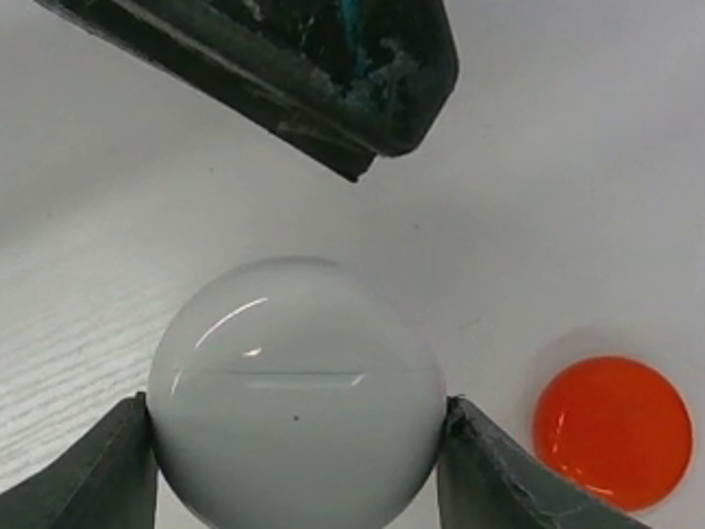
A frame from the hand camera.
Of the point at (260, 14) and the point at (133, 81), which is a longer way from the camera? Tell me briefly.
Answer: The point at (133, 81) is further away.
Report the depth value at the point at (223, 118). Tell me briefly.
Answer: Approximately 30.8 cm.
Check which of the point at (120, 118) and the point at (386, 506) is farther from the camera. Tell me briefly.
Answer: The point at (120, 118).
Identify the one closer to the camera: the point at (62, 347) or the point at (205, 412). Tell me briefly.
Answer: the point at (205, 412)
